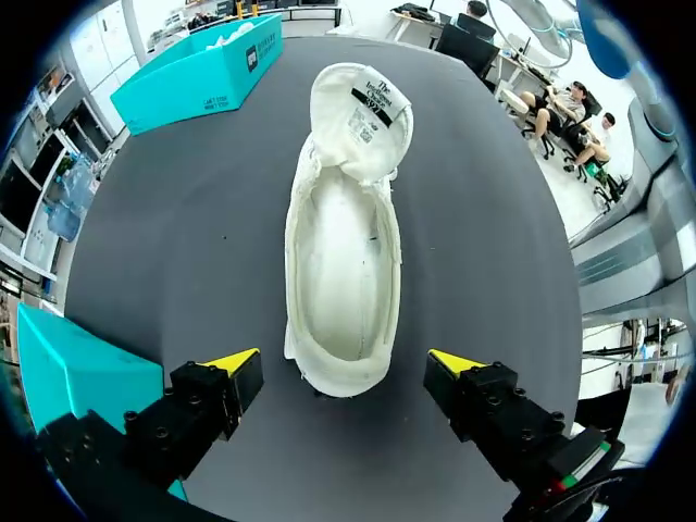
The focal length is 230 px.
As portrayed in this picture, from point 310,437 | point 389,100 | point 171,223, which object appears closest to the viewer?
point 389,100

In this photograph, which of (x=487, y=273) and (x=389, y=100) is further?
(x=487, y=273)

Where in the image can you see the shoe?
[343,250]

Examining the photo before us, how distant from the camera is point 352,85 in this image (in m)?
0.109

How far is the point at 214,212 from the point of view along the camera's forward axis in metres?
0.243

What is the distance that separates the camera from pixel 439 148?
0.314m

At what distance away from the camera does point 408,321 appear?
0.225m

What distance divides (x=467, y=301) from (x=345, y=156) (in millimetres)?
202

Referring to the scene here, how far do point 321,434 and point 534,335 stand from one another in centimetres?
30.2

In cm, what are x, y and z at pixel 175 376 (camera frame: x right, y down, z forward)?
(-5.9, 3.8, 5.7)

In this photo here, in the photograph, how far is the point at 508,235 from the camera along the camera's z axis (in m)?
0.275

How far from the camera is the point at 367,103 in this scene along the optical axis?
118mm

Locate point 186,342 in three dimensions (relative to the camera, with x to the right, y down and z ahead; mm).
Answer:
(-172, 82, 195)

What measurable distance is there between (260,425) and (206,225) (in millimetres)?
232

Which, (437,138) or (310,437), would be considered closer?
(310,437)

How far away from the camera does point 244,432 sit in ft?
0.568

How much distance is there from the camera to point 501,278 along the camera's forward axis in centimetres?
25.1

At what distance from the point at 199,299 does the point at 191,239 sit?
7.5 cm
